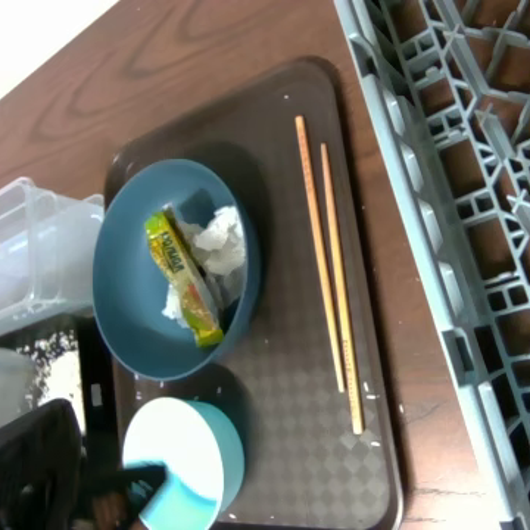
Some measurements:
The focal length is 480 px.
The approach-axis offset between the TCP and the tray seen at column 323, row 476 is 20.6 cm.
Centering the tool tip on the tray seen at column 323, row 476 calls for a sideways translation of 1.7 cm to the right.
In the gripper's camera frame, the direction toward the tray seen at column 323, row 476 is down.
